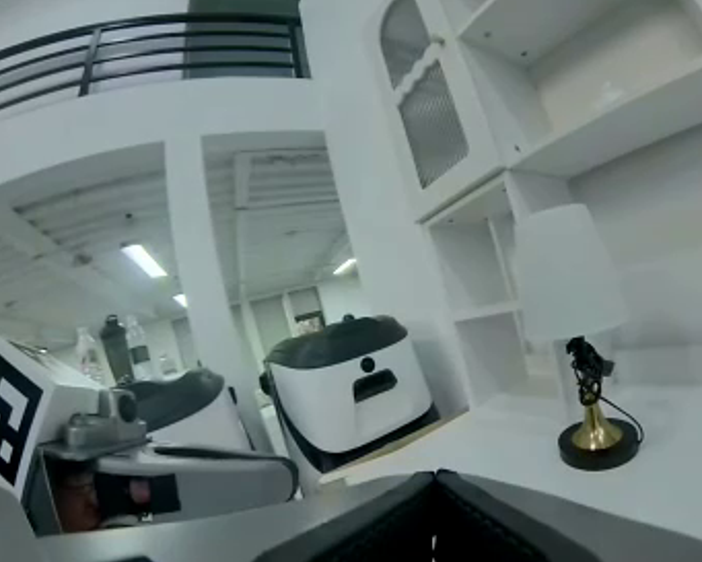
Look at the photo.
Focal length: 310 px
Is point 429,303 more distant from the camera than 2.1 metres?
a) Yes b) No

b

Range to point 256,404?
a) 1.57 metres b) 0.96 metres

a

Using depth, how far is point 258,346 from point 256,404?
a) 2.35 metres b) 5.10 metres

a

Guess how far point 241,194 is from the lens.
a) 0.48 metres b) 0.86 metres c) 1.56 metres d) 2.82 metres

d

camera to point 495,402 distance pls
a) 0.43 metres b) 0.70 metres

b

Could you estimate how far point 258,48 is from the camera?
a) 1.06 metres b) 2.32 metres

b

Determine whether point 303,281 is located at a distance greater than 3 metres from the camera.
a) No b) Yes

b

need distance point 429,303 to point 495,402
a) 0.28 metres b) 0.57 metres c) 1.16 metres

b

